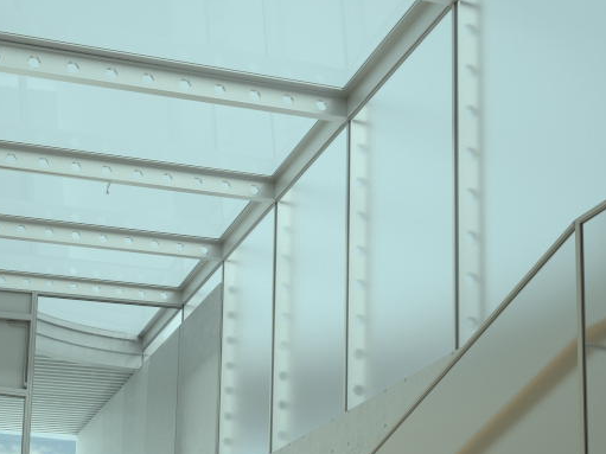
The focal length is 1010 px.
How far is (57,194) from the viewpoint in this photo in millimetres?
10858

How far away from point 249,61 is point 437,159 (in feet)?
6.53

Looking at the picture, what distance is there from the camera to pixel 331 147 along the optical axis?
9.54m

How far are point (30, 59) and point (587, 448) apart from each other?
6722mm

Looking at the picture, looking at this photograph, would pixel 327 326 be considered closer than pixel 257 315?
Yes

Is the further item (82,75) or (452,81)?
(82,75)

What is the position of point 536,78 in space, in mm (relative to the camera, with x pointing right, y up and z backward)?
(1369, 814, -6595)

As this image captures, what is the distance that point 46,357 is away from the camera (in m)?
12.6

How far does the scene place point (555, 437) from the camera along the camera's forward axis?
297 centimetres

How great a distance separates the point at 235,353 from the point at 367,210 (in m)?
3.24

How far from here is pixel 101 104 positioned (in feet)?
30.4

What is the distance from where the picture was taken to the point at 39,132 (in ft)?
31.6

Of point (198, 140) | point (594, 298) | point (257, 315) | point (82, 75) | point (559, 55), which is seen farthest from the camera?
point (257, 315)

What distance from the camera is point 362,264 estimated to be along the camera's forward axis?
27.7 feet

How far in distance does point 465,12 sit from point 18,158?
437cm

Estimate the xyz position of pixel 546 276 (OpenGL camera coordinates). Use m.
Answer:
(0.74, -0.16, -3.22)

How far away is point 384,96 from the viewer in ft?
28.4

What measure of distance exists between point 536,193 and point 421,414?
284 cm

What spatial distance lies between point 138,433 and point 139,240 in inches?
100

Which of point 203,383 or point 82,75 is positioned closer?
point 82,75

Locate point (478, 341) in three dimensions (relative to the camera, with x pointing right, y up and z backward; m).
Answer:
(0.59, -0.38, -3.49)

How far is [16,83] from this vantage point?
29.1 feet

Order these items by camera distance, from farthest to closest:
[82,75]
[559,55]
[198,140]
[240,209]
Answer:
1. [240,209]
2. [198,140]
3. [82,75]
4. [559,55]
